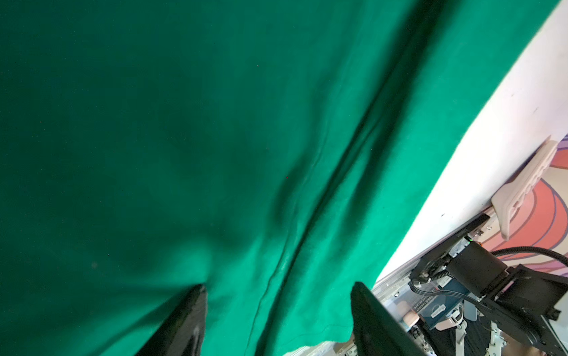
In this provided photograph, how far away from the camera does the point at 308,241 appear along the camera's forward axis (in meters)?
0.122

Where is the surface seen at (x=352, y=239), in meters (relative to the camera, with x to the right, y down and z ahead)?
(0.040, 0.034, 0.137)

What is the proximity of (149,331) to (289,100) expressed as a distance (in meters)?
0.103

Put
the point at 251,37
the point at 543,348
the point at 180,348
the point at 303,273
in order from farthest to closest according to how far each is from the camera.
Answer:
1. the point at 543,348
2. the point at 303,273
3. the point at 180,348
4. the point at 251,37

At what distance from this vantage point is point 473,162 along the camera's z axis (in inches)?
7.95

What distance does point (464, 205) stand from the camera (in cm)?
28.6

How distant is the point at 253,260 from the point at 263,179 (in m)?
0.044

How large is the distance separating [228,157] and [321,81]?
34mm

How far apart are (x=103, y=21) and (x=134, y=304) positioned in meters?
0.086

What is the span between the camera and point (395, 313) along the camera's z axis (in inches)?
20.67

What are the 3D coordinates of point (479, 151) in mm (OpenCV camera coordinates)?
(160, -21, 190)

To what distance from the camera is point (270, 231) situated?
0.102 meters

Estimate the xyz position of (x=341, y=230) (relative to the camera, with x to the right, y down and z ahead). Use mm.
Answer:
(33, 28, 132)

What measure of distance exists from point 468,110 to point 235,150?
0.122m

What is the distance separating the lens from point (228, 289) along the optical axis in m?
0.108

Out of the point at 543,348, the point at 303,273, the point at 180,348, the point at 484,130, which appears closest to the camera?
the point at 180,348

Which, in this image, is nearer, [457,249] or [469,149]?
[469,149]

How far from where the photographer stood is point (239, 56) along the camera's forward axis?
5.2 cm

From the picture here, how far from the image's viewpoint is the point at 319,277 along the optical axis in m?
0.150

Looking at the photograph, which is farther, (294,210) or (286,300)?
(286,300)

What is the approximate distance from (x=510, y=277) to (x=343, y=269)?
30.6 cm

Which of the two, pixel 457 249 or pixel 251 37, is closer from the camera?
pixel 251 37

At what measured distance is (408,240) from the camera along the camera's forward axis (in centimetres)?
23.8
